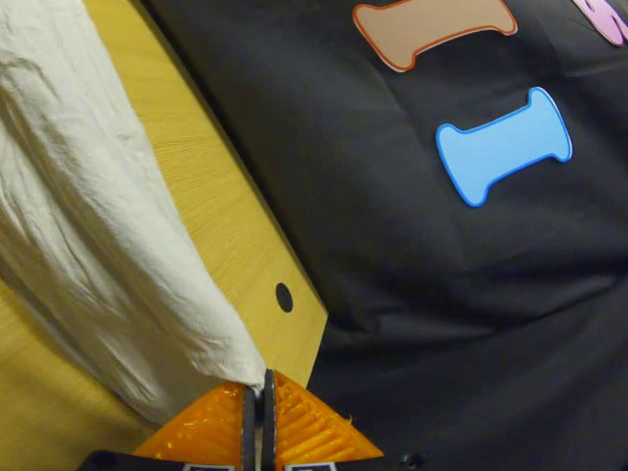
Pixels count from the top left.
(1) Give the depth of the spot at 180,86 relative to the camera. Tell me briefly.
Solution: About 50.0 cm from the camera.
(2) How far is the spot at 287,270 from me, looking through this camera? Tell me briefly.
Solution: Depth: 59.8 cm.
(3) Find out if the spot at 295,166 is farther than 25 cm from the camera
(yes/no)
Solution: Yes
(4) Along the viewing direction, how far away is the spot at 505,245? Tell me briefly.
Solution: It's roughly 56.1 cm from the lens.
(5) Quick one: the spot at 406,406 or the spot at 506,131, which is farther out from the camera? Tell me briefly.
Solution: I'd go with the spot at 406,406.
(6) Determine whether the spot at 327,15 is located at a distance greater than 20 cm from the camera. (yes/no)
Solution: Yes
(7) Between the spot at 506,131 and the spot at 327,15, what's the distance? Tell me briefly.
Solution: They're about 36.3 cm apart.
